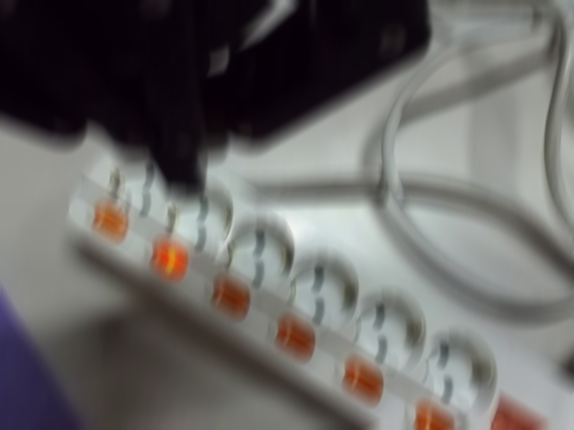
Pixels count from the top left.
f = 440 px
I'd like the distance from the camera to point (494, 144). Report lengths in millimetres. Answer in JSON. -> {"value_mm": 339}
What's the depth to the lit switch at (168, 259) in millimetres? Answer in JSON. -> {"value_mm": 248}
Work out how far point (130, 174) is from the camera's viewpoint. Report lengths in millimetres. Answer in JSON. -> {"value_mm": 271}
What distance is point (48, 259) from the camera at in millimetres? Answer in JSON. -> {"value_mm": 276}
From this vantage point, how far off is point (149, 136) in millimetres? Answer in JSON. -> {"value_mm": 123}
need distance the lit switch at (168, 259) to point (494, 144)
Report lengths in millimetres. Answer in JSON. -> {"value_mm": 254}
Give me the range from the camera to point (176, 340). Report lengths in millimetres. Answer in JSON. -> {"value_mm": 268}
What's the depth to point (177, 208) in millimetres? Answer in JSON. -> {"value_mm": 271}
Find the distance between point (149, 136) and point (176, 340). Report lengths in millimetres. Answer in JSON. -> {"value_mm": 179}
